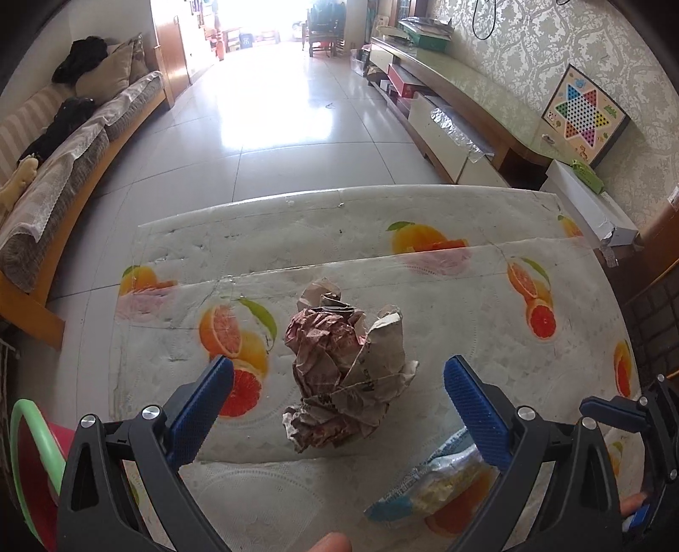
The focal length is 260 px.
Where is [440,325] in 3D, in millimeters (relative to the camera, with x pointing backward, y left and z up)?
(-169, -69, -27)

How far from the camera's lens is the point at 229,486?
11.1cm

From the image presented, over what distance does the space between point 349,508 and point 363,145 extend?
119.1 centimetres

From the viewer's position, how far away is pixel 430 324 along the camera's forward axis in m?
0.169

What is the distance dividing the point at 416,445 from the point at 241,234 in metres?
0.198

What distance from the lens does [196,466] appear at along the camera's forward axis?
114mm

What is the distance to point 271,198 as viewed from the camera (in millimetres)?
219

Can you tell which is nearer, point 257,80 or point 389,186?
point 389,186

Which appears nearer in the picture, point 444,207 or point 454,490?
point 454,490

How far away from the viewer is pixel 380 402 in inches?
4.16

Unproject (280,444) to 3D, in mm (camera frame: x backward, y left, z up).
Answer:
(-128, 35, -92)

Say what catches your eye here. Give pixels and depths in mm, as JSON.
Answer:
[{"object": "fruit-print tablecloth", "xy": [424, 237], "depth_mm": 206}]

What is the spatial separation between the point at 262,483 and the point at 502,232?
0.283 meters

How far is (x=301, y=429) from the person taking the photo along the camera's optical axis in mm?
99

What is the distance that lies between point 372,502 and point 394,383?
0.084m

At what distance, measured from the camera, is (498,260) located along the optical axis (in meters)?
0.200

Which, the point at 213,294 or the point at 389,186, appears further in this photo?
the point at 389,186

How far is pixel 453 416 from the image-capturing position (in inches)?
5.48
